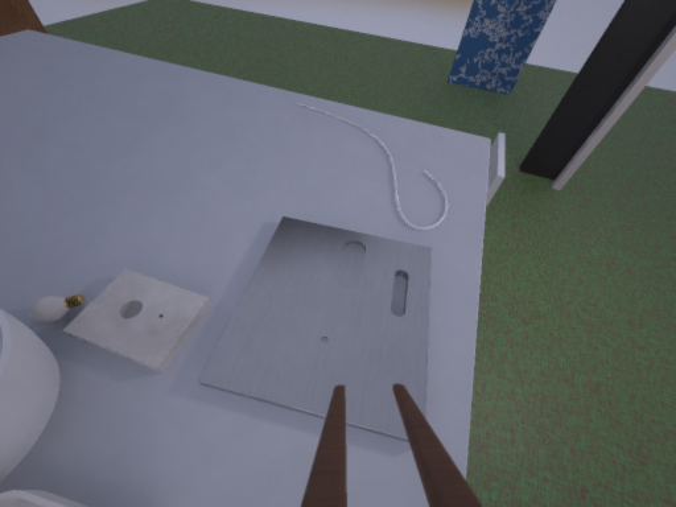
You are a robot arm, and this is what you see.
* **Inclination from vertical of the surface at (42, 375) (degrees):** 8°
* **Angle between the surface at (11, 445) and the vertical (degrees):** 9°
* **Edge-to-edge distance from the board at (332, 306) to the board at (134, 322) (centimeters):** 3.2 centimetres
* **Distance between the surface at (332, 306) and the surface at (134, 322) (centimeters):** 19.3 centimetres
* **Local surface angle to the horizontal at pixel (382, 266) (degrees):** 0°
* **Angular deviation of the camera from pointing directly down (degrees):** 39°
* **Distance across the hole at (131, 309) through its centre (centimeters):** 2.0 centimetres
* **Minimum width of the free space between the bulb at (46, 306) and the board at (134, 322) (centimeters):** 0.8 centimetres
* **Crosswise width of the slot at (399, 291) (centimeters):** 1.6 centimetres
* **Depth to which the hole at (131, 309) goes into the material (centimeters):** 0.9 centimetres
